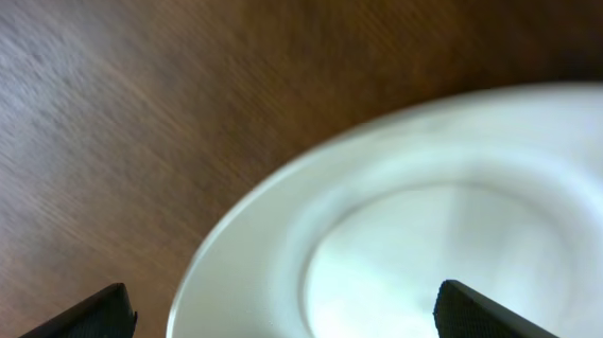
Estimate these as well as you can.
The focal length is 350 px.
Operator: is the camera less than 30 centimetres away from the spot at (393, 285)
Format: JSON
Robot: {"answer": true}
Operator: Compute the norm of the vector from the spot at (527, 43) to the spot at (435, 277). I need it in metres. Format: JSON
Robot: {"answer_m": 0.097}
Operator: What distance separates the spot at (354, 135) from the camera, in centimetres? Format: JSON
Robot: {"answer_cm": 13.2}
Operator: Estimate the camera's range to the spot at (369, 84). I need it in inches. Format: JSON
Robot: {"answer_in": 5.0}
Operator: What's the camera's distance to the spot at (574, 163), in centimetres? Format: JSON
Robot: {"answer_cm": 12.7}
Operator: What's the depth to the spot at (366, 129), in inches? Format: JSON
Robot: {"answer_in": 5.2}
